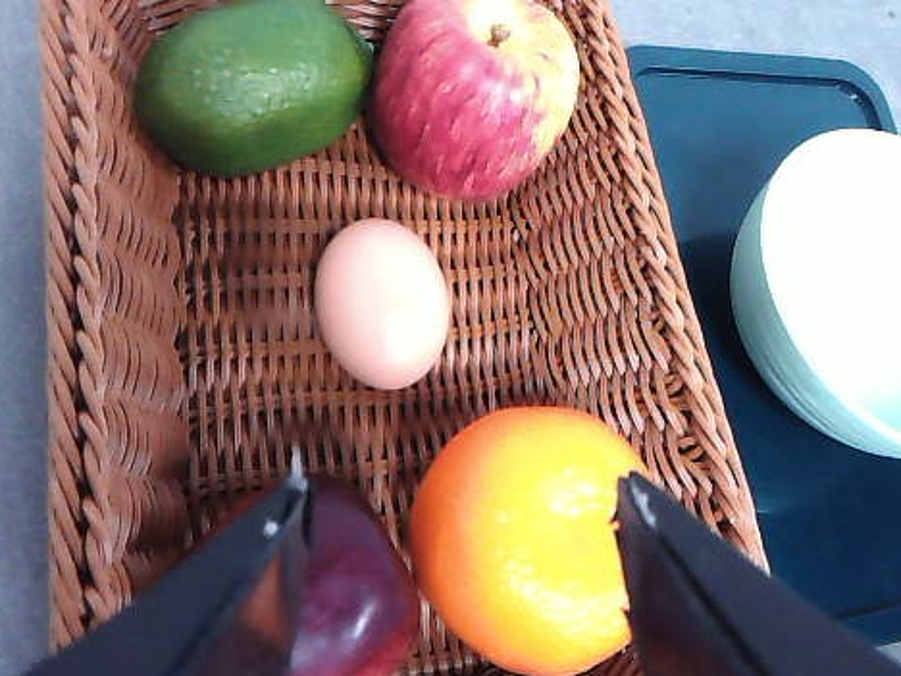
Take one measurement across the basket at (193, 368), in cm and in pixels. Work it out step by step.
True size ≈ 20.1 cm
Edge pixels: (49, 259), (659, 185)
Apparent size = √((659 − 49)² + (259 − 185)²) = 614 px
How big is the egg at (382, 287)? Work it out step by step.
True size ≈ 5.7 cm
Edge pixels: (382, 220), (382, 388)
Apparent size = 388 − 220 = 168 px
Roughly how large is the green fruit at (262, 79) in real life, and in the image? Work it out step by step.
True size ≈ 8.0 cm
Edge pixels: (143, 124), (364, 41)
Apparent size = √((364 − 143)² + (124 − 41)²) = 236 px
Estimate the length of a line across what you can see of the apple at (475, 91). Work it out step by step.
True size ≈ 6.7 cm
Edge pixels: (384, 46), (560, 134)
Apparent size = √((560 − 384)² + (134 − 46)²) = 197 px
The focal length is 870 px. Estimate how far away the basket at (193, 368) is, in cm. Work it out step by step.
Depth = focal length × true size / apparent size = 870 × 20.1 / 614 = 28.5 cm
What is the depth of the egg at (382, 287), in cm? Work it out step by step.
Depth = focal length × true size / apparent size = 870 × 5.7 / 168 = 29.5 cm
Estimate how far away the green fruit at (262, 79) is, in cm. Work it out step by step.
Depth = focal length × true size / apparent size = 870 × 8.0 / 236 = 29.5 cm
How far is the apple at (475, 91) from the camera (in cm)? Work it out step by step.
Depth = focal length × true size / apparent size = 870 × 6.7 / 197 = 29.6 cm
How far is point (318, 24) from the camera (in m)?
0.291
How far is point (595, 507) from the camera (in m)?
0.250
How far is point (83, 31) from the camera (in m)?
0.260
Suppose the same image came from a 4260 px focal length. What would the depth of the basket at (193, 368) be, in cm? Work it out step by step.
Depth = focal length × true size / apparent size = 4260 × 20.1 / 614 = 139.5 cm
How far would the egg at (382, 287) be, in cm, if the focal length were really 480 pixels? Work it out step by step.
Depth = focal length × true size / apparent size = 480 × 5.7 / 168 = 16.3 cm
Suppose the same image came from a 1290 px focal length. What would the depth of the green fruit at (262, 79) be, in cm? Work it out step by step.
Depth = focal length × true size / apparent size = 1290 × 8.0 / 236 = 43.7 cm
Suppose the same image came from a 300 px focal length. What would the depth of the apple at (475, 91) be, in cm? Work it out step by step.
Depth = focal length × true size / apparent size = 300 × 6.7 / 197 = 10.2 cm
